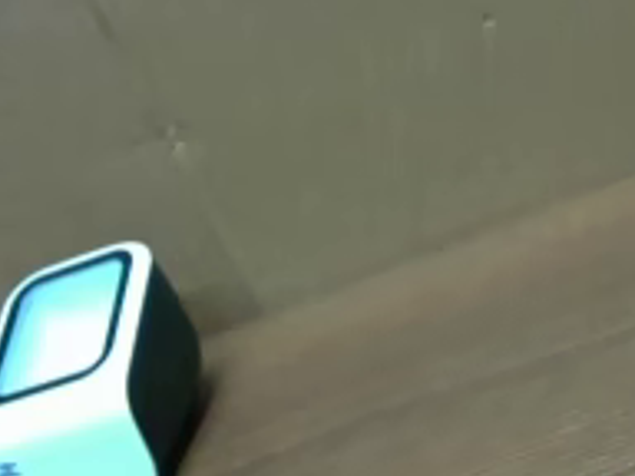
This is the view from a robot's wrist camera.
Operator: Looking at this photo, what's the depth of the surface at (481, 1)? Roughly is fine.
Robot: The camera depth at the surface at (481, 1) is 59 centimeters.
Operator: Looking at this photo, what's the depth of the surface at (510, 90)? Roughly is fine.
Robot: The camera depth at the surface at (510, 90) is 61 centimeters.
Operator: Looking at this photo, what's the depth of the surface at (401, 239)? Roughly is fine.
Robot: The camera depth at the surface at (401, 239) is 66 centimeters.
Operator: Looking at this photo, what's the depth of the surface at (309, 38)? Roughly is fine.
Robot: The camera depth at the surface at (309, 38) is 62 centimeters.
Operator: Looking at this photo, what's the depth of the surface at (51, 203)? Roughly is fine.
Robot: The camera depth at the surface at (51, 203) is 68 centimeters.
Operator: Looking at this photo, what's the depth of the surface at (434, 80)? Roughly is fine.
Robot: The camera depth at the surface at (434, 80) is 62 centimeters.
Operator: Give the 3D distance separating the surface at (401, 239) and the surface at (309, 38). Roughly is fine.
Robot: The surface at (401, 239) and the surface at (309, 38) are 13 centimeters apart.
